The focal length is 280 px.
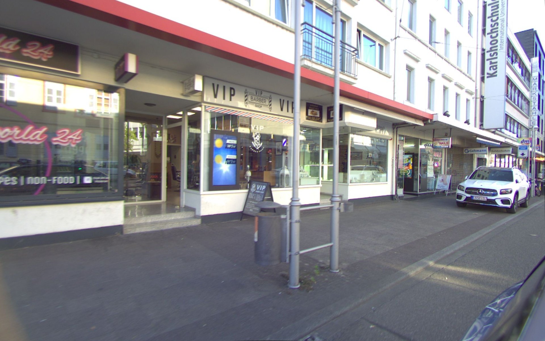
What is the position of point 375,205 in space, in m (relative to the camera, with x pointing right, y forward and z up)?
(3.98, 10.47, -1.37)

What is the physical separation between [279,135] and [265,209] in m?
2.55

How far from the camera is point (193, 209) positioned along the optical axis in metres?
6.93

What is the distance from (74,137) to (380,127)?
10.4 meters

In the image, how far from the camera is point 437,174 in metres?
18.2

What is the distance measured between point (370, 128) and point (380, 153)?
3702 mm

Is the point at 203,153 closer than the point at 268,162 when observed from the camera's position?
Yes

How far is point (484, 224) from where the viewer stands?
25.9 feet

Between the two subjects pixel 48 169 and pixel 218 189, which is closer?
pixel 48 169

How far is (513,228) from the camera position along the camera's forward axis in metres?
7.47

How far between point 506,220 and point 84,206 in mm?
11030

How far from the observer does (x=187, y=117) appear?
7.37 m

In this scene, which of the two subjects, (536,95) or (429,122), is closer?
(429,122)

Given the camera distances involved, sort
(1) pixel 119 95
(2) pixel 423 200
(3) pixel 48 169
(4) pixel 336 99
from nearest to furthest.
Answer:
(4) pixel 336 99 < (3) pixel 48 169 < (1) pixel 119 95 < (2) pixel 423 200

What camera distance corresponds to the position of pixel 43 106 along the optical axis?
896 inches

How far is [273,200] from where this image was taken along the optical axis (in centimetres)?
808

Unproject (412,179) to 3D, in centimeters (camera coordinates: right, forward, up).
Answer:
(764, 1502, -62)

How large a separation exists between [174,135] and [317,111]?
810 cm

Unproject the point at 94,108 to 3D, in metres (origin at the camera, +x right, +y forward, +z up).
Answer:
(-3.23, 5.23, 1.06)

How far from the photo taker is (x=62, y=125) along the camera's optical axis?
16.1ft

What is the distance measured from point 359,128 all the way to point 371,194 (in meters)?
3.27

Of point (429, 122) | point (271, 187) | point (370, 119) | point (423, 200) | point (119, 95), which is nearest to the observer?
point (119, 95)

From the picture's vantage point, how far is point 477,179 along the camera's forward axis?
11.1 metres
